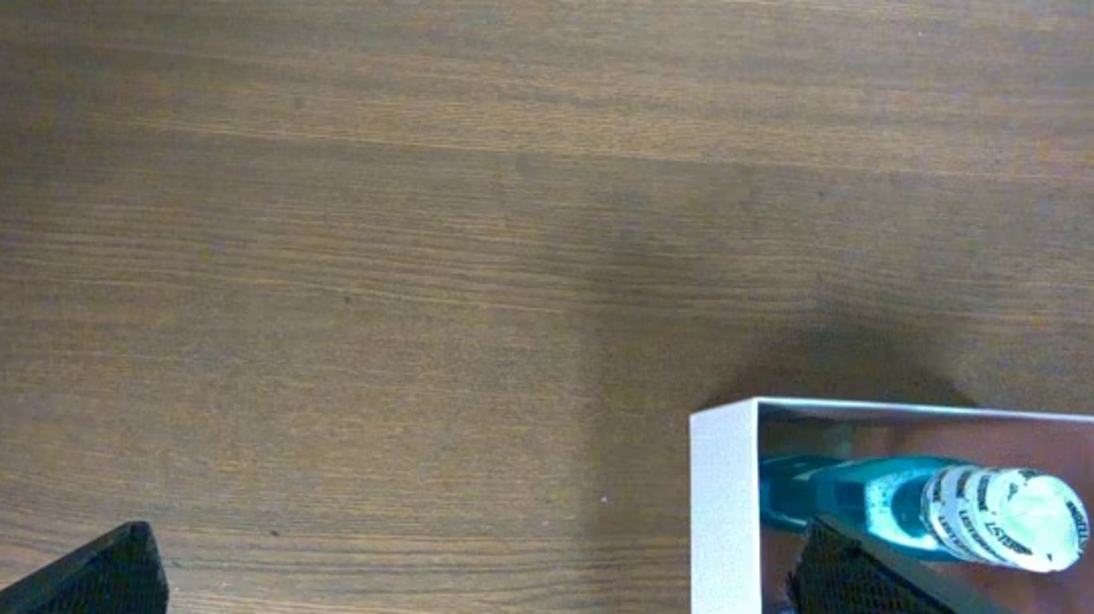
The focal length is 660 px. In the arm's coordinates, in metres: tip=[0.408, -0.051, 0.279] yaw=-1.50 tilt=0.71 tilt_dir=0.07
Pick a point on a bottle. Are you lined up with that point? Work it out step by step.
Bottle: at (951, 510)
Where the gripper would land, going straight down: (484, 508)
Gap right in the picture ≈ 0.158 m
Gap up in the picture ≈ 0.003 m
Picture right, in the arm's axes = (cos(yaw), sin(yaw)) = (cos(-1.50), sin(-1.50)) = (0.071, -0.997)
Picture up, in the arm's axes = (-sin(yaw), cos(yaw)) = (0.997, 0.071)
Move = gap right × picture right + gap up × picture up = 0.158 × (0.071, -0.997) + 0.003 × (0.997, 0.071) = (0.014, -0.157) m
Target = tip + move = (0.408, -0.051) + (0.014, -0.157) = (0.422, -0.208) m
Length of the move = √(0.014² + (-0.157)²) = 0.158 m
Lined up (within 0.02 m)? 0.158 ≥ 0.02, so no
